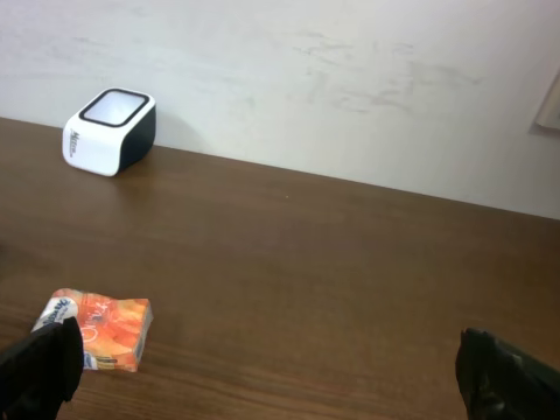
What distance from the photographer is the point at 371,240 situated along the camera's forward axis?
0.479 m

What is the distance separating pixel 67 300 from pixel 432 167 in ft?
1.781

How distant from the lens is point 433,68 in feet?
1.783

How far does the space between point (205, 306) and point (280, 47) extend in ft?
1.277

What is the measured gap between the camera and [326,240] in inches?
18.17

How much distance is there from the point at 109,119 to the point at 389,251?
16.02 inches

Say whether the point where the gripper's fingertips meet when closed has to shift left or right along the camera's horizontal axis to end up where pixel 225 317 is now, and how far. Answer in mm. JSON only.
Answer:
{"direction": "left", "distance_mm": 42}

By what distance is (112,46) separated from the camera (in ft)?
1.837

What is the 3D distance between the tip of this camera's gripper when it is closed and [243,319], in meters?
0.244

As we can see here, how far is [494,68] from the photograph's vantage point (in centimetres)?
53.8

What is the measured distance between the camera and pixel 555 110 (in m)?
0.556

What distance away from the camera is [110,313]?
27.4 centimetres

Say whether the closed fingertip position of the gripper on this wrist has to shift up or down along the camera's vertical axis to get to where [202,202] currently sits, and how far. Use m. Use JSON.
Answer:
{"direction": "up", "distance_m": 0.044}

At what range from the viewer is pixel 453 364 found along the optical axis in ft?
1.069

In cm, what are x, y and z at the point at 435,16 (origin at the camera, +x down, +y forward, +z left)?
(-25.8, 51.3, -20.8)

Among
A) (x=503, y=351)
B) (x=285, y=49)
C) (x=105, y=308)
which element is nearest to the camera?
(x=503, y=351)

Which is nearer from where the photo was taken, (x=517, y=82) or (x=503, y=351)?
(x=503, y=351)

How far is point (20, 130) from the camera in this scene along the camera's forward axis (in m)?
0.594

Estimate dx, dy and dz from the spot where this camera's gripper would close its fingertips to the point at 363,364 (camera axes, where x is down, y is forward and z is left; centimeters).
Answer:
(9.1, 21.5, -7.2)

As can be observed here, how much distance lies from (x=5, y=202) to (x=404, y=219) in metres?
0.507

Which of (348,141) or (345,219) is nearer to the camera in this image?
(345,219)

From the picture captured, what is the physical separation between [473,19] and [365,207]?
11.24 inches

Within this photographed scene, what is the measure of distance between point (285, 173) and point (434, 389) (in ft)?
1.267

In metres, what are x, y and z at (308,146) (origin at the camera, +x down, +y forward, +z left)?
(-0.102, 0.614, -0.045)

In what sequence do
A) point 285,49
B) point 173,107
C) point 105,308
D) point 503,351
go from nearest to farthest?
point 503,351, point 105,308, point 285,49, point 173,107

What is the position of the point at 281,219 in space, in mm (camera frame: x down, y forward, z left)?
(13, 485, -2)

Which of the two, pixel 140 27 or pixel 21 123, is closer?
pixel 140 27
